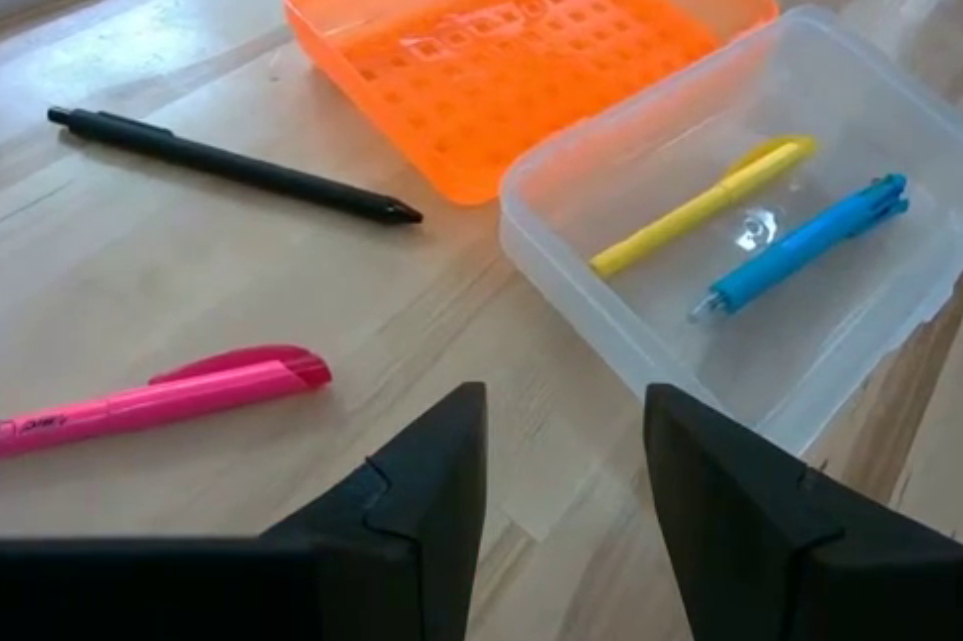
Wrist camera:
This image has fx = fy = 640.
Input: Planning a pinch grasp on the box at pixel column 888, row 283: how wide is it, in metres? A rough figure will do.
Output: 0.15 metres.
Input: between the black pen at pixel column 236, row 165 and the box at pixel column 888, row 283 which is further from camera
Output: The box.
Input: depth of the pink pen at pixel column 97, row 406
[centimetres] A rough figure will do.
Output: 18 centimetres.
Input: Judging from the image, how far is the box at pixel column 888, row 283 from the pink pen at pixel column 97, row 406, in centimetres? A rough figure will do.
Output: 30 centimetres.
